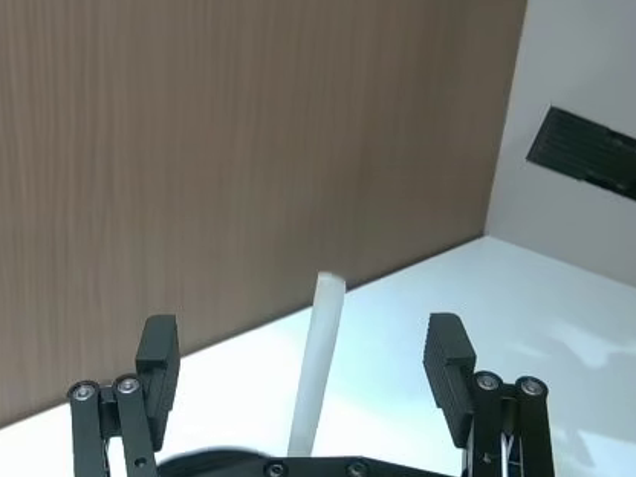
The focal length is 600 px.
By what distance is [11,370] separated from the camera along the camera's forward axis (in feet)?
1.31

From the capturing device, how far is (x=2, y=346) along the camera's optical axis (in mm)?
388

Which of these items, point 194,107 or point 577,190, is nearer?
point 194,107

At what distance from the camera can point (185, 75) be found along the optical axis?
1.378 ft

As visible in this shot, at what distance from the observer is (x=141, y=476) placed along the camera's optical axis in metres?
0.15

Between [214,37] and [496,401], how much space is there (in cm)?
34.9

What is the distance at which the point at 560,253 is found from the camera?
0.81 metres

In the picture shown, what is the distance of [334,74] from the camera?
1.743 ft

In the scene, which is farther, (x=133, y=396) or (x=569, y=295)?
(x=569, y=295)

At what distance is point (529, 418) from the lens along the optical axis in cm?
15.7

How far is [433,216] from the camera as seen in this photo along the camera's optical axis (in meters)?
0.74

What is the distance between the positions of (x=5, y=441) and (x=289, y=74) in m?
0.34

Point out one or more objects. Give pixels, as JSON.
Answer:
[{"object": "straw", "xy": [324, 340]}]

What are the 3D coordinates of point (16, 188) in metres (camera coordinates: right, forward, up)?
(-0.187, 0.359, 0.031)

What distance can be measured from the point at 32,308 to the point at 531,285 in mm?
562

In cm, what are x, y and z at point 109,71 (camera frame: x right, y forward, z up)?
(-13.5, 37.7, 10.8)

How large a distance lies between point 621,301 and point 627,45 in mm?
292

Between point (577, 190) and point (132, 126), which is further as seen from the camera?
point (577, 190)
